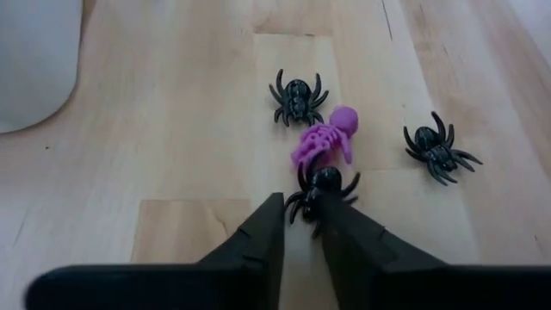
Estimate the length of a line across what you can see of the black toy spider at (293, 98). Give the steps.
Physical size ≈ 2.3 cm
Edge pixels: (273, 96), (322, 102)
Size in pixels = √((322 − 273)² + (102 − 96)²) = 49 px
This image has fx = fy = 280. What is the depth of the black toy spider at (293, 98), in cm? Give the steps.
Distance from the camera = focal length × physical size ÷ size in pixels = 280 × 2.3 ÷ 49 = 13.1 cm
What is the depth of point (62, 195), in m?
0.107
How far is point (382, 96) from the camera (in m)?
0.136
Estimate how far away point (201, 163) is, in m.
0.116
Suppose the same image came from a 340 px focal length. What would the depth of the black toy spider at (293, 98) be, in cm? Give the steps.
Distance from the camera = focal length × physical size ÷ size in pixels = 340 × 2.3 ÷ 49 = 16.0 cm
